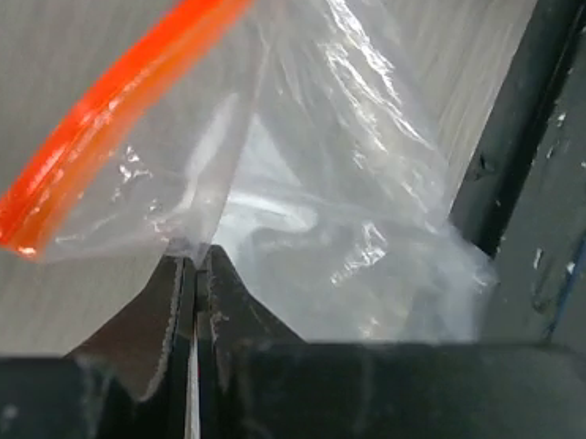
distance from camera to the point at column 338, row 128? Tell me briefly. Maybe 13.9 inches.
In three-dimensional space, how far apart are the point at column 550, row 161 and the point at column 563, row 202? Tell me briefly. 1.1 inches
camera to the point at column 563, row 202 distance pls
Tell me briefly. Roughly 17.1 inches from the viewpoint.
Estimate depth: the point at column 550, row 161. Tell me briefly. It's 16.9 inches away.
